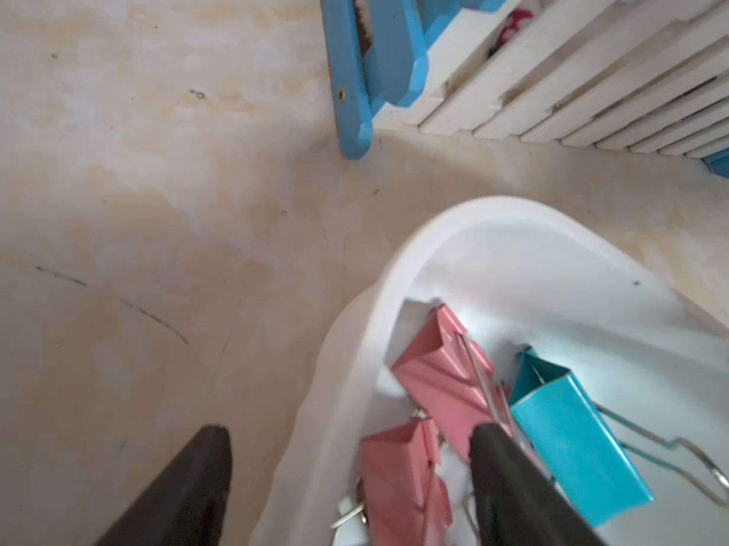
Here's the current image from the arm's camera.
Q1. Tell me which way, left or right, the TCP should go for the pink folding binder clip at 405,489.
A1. Right, I think.

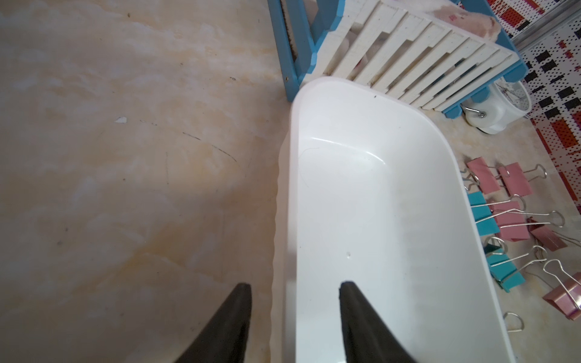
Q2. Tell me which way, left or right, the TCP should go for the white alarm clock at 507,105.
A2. Right, I think.

